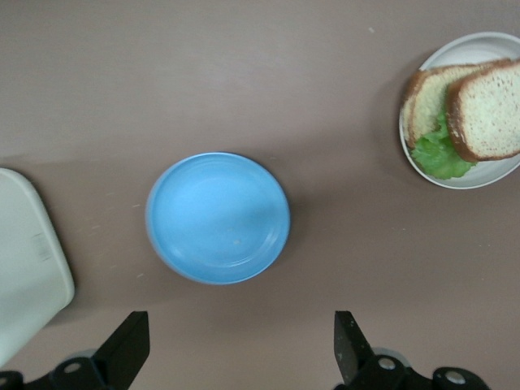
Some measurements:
The blue plate located at (219, 217) lies ahead of the gripper tips, along the gripper axis, by 30 cm.
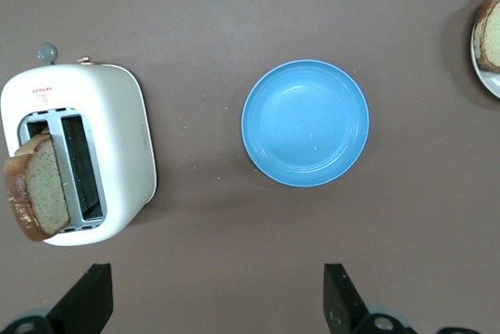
The blue plate located at (306, 111) lies ahead of the gripper tips, along the gripper axis, by 42 cm.
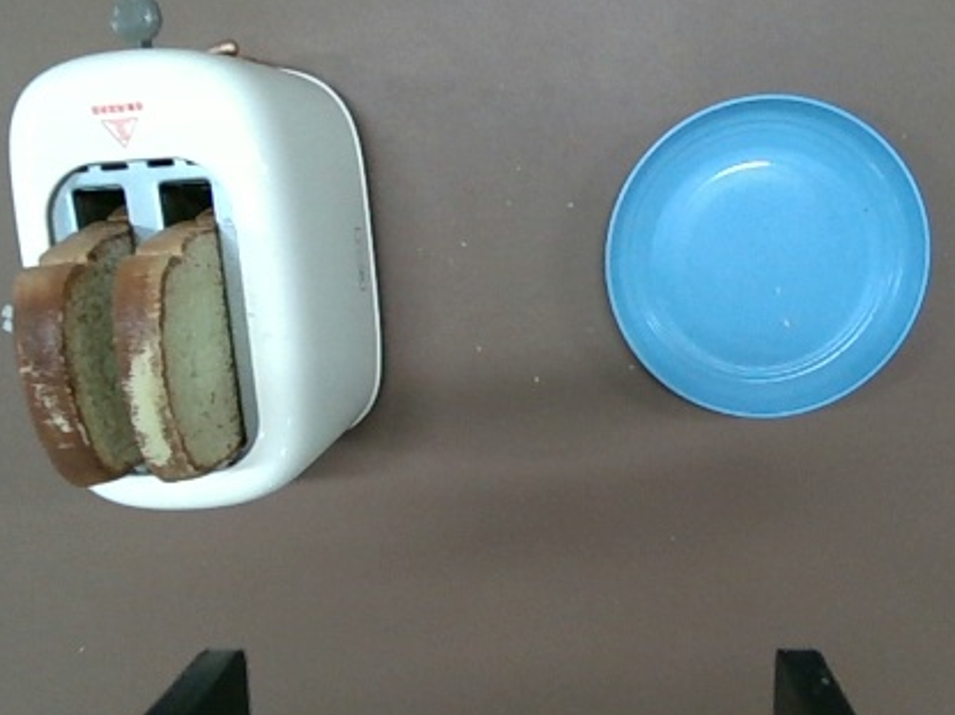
The tan bread slice located at (173, 327) lies ahead of the gripper tips, along the gripper axis, by 20 cm.
